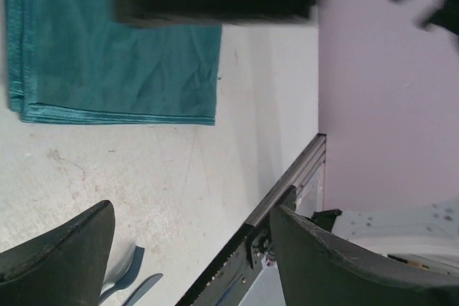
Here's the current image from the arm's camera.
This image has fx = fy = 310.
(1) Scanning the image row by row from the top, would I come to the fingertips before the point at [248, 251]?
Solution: yes
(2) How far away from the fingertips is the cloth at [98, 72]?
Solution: 17.4 cm
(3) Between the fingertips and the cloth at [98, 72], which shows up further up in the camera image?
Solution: the cloth at [98, 72]
